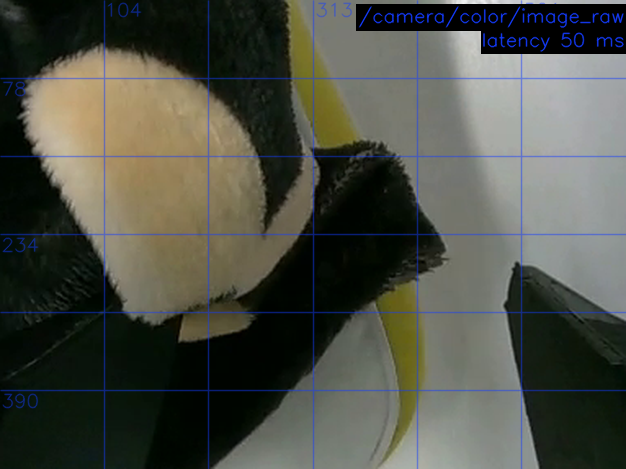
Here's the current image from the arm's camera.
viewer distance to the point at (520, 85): 7.7 in
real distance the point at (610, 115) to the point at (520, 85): 1.1 in
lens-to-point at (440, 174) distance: 8.4 in
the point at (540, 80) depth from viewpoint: 7.6 in
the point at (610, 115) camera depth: 7.4 in
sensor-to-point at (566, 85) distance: 7.5 in
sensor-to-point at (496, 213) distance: 8.3 in
